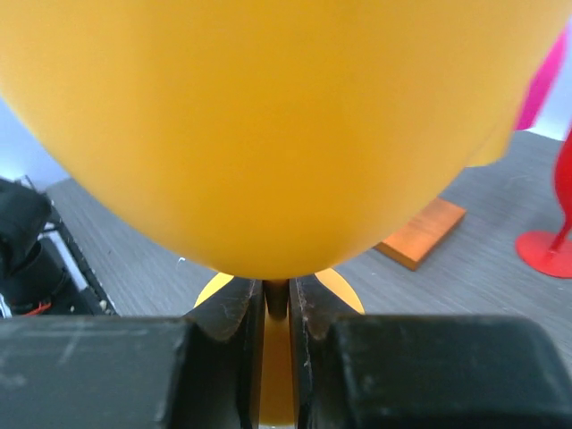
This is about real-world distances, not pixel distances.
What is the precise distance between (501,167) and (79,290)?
633 mm

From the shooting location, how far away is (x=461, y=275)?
15.87 inches

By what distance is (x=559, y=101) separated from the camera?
0.59 meters

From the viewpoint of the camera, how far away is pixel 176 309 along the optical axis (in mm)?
400

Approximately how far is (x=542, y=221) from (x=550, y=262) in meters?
0.08

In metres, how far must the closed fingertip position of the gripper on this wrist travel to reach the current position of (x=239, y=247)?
0.08

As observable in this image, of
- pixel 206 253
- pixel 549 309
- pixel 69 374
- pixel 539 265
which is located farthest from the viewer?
pixel 539 265

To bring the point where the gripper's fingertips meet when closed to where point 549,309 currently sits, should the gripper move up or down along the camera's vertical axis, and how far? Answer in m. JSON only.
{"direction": "down", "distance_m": 0.077}

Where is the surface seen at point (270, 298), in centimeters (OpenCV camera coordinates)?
(-0.4, 2.7, 11.8)

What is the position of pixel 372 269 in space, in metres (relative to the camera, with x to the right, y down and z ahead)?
(0.109, 0.061, 0.420)

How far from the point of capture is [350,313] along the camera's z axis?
8.2 cm

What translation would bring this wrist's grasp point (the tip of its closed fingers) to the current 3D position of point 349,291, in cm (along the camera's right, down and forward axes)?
(3.3, 1.5, 0.9)

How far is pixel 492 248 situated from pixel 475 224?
0.04 m

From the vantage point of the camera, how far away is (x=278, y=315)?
0.12 meters

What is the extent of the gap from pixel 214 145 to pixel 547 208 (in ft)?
1.85

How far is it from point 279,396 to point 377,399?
3.77 inches

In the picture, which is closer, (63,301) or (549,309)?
(549,309)

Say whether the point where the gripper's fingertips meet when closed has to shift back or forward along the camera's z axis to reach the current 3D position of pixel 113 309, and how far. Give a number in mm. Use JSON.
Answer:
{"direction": "forward", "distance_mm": 262}

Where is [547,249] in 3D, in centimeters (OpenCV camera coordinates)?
(32.0, 3.8, 41.7)

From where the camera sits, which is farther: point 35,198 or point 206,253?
point 35,198

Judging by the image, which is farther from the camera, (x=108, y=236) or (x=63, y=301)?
(x=108, y=236)

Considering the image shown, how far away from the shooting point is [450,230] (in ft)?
1.45

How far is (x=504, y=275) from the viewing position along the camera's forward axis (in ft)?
1.30

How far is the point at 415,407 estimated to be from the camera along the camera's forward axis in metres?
0.03

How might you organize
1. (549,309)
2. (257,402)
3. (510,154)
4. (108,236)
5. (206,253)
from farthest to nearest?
(510,154)
(108,236)
(549,309)
(257,402)
(206,253)

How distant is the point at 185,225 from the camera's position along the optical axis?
0.210 feet

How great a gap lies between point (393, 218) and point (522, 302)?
15.55 inches
